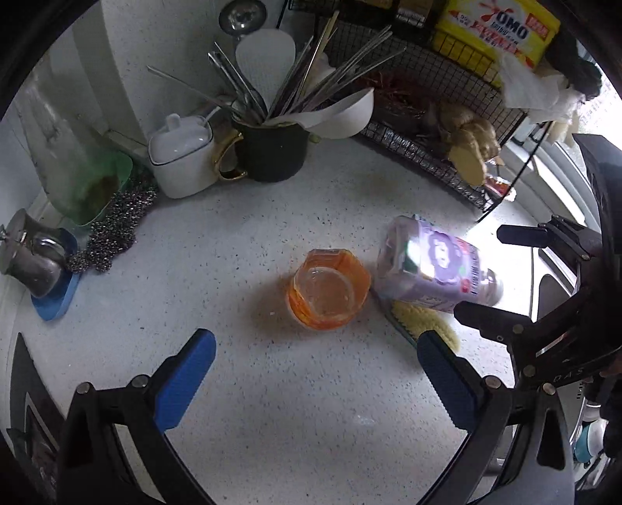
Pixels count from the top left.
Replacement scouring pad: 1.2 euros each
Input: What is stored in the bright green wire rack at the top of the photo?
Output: The rack is black, not green
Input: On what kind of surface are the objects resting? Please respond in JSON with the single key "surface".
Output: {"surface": "light speckled countertop"}
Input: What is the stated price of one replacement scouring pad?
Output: The stated price of one replacement scouring pad is 1.2 euros.
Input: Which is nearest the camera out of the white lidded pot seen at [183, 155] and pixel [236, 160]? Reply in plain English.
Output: For the white lidded pot seen at [183, 155] versus pixel [236, 160], closer to the camera is the white lidded pot seen at [183, 155].
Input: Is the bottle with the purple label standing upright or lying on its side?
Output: Lying on its side
